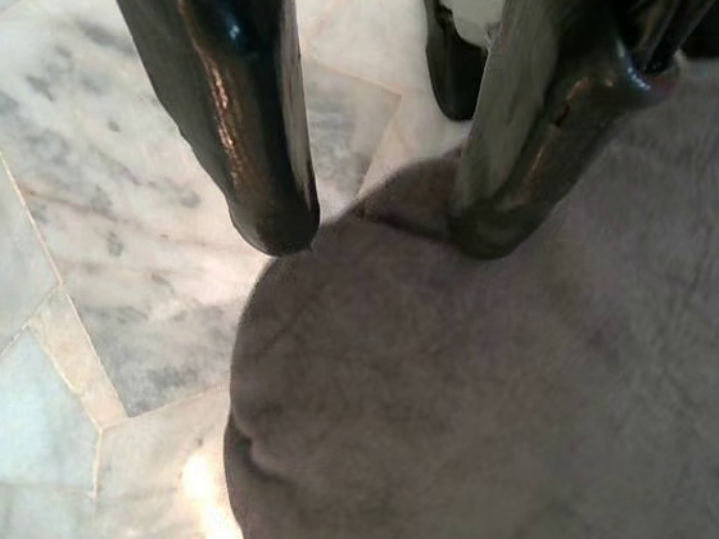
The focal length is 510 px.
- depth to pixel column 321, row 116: 0.608 metres
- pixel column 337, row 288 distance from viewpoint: 0.114 metres
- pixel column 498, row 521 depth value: 0.111 metres
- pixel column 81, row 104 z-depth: 0.614 metres
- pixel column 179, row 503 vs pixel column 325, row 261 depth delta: 0.565 metres
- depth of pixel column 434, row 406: 0.109 metres
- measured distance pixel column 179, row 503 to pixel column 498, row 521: 0.685 metres
